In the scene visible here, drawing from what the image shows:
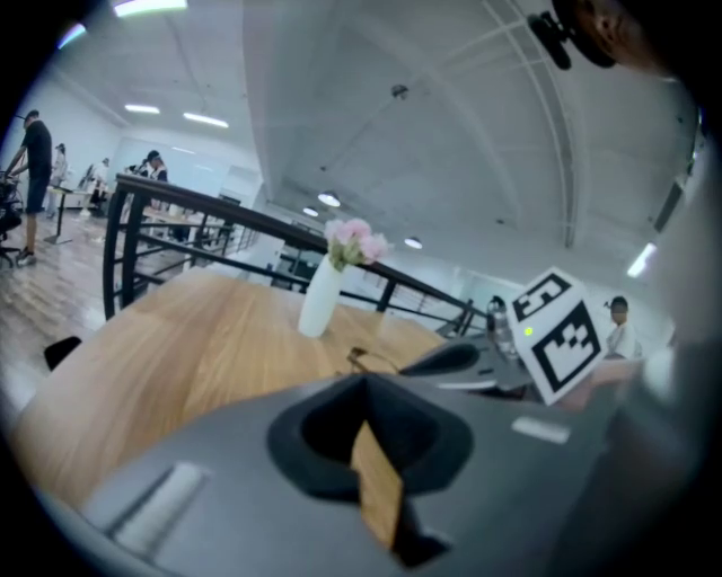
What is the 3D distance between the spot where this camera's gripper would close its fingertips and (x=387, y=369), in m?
0.307

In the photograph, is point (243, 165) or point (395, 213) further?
point (395, 213)

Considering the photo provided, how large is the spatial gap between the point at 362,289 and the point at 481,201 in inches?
193.87

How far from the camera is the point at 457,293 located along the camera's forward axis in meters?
5.686

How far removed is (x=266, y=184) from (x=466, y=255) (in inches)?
250.87

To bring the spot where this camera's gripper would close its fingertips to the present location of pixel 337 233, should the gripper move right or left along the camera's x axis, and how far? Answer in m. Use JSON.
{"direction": "left", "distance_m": 0.060}

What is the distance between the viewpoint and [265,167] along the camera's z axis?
265.4cm

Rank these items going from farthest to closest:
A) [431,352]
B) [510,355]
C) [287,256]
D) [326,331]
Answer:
[287,256], [326,331], [431,352], [510,355]

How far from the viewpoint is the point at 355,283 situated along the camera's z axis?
22.146 feet

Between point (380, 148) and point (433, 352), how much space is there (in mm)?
3997

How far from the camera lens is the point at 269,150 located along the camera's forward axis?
2.128 m

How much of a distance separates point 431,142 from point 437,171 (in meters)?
0.767

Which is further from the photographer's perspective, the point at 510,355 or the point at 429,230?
the point at 429,230

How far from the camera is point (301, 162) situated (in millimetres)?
3757

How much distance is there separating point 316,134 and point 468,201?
3745 millimetres

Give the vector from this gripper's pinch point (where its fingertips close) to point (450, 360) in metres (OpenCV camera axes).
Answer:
(0.092, 0.028, 0.064)

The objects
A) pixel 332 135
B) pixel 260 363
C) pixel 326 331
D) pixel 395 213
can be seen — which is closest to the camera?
pixel 260 363

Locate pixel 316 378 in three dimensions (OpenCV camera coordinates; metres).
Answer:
(-0.080, 0.155, 0.270)

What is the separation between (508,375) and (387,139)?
3.856m

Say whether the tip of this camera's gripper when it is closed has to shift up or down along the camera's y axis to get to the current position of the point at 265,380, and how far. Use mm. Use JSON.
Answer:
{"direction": "down", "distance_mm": 84}

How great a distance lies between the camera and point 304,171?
13.630 feet

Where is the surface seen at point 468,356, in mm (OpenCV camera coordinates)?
(113, 73, 158)

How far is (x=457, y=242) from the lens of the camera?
5.092 metres

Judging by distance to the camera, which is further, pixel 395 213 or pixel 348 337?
pixel 395 213

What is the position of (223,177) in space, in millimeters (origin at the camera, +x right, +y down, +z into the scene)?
(-3462, -2788, 3074)

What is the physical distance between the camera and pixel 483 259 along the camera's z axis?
5.181m

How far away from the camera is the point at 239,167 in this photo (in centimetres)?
323.9
